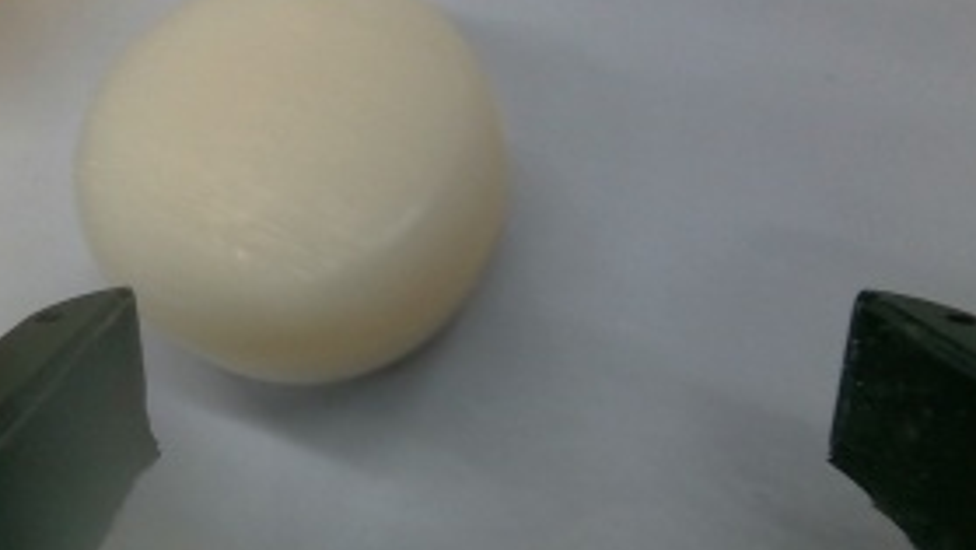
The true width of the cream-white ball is 62 millimetres.
